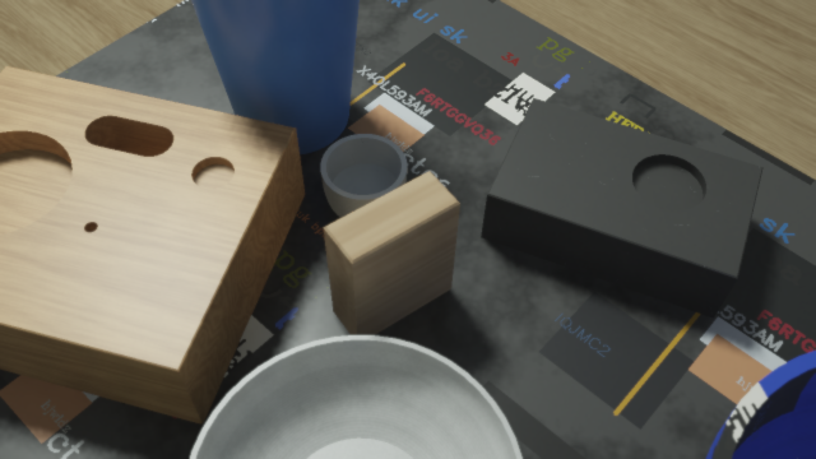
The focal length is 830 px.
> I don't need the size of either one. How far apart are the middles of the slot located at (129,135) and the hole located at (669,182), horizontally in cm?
21
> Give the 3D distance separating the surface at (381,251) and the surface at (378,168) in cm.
9
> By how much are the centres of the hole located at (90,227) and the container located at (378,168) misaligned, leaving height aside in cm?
10
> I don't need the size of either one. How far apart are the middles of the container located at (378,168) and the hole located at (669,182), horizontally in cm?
12
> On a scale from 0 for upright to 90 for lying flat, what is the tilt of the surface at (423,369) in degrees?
26
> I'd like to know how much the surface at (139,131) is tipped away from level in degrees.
90
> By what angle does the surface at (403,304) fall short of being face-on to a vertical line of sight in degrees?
90
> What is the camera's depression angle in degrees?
54
